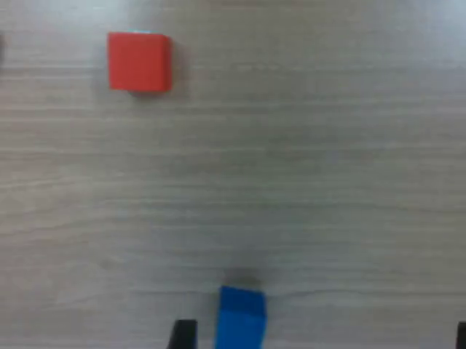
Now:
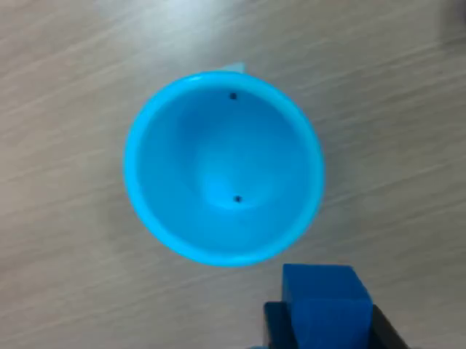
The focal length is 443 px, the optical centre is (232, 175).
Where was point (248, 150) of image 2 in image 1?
out of view
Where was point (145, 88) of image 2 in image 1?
out of view
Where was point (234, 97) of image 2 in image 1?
out of view
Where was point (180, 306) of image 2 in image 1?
out of view
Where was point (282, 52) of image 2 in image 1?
out of view
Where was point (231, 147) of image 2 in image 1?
out of view
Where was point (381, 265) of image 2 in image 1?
out of view
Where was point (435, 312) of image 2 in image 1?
out of view
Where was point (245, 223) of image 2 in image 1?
out of view
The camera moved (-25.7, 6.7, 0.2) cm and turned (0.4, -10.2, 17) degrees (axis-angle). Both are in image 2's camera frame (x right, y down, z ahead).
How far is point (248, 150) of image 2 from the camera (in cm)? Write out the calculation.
Same point in image 1: out of view, so can't triangulate
Estimated depth ≈ 28.6 cm
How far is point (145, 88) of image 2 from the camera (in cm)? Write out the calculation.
Same point in image 1: out of view, so can't triangulate
Estimated depth ≈ 28.9 cm
